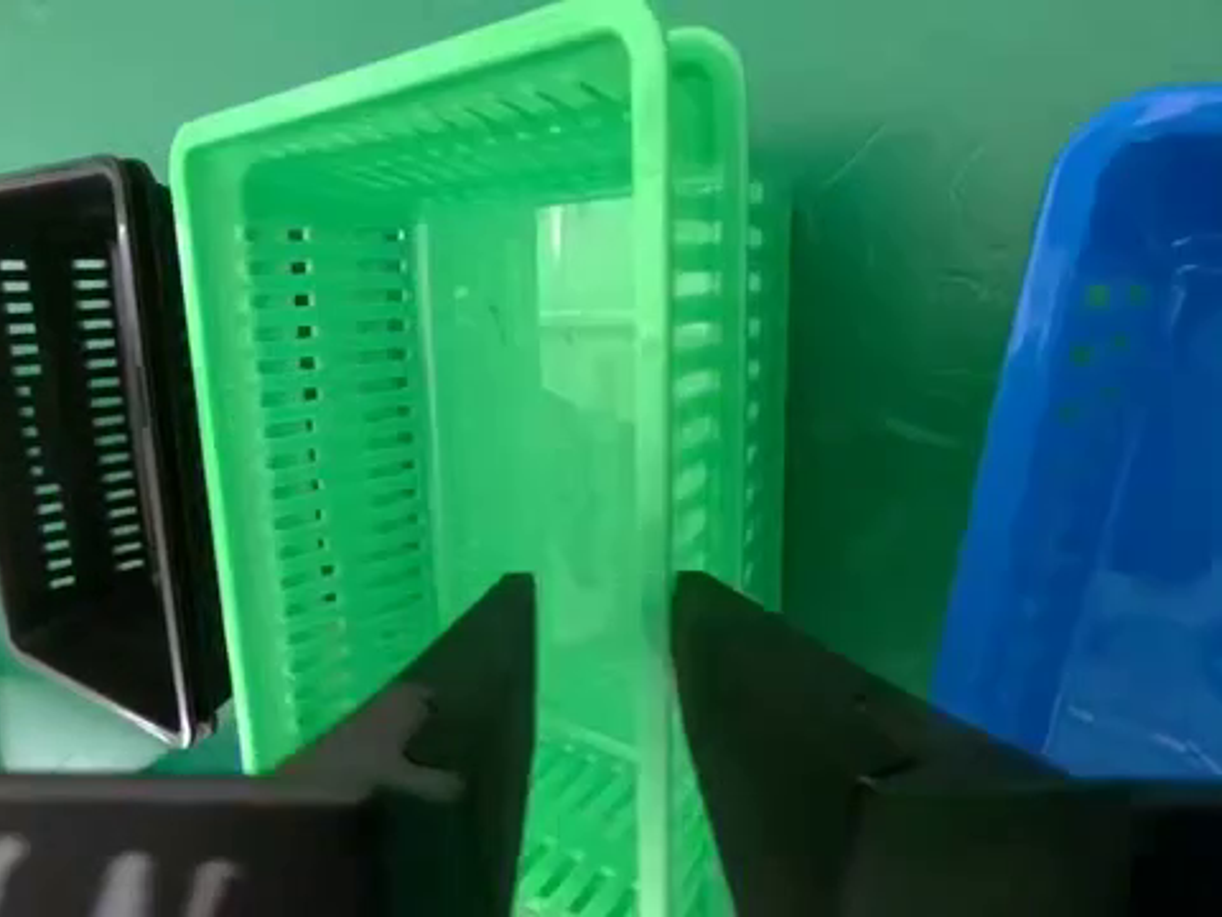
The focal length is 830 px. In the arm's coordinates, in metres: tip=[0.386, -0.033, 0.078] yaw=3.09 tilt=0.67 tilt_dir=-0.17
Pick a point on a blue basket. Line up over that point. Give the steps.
Blue basket: at (1139, 658)
Spot straight below the gripper: (718, 534)
Gap right in the image ≈ 0.058 m
Gap up in the image ≈ -0.018 m
Image right, in the arm's axes = (cos(yaw), sin(yaw)) = (cos(3.09), sin(3.09)) = (-0.999, 0.052)
Image up, in the arm's axes = (-sin(yaw), cos(yaw)) = (-0.052, -0.999)
Move = gap right × image right + gap up × image up = 0.058 × (-0.999, 0.052) + (-0.018) × (-0.052, -0.999) = (-0.057, 0.021) m
Goal = tip + move = (0.386, -0.033) + (-0.057, 0.021) = (0.329, -0.012) m
Length of the move = √((-0.057)² + 0.021²) = 0.061 m
Lined up before the move (within 0.02 m)? 0.061 ≥ 0.02, so no
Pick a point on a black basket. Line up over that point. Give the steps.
Black basket: at (52, 233)
Spot straight below the gripper: (718, 534)
Gap right in the image ≈ -0.239 m
Gap up in the image ≈ 0.045 m
Image right, in the arm's axes = (cos(yaw), sin(yaw)) = (cos(3.09), sin(3.09)) = (-0.999, 0.052)
Image up, in the arm's axes = (-sin(yaw), cos(yaw)) = (-0.052, -0.999)
Move = gap right × image right + gap up × image up = -0.239 × (-0.999, 0.052) + 0.045 × (-0.052, -0.999) = (0.236, -0.057) m
Goal = tip + move = (0.386, -0.033) + (0.236, -0.057) = (0.622, -0.090) m
Length of the move = √(0.236² + (-0.057)²) = 0.243 m
Lined up before the move (within 0.02 m)? 0.243 ≥ 0.02, so no
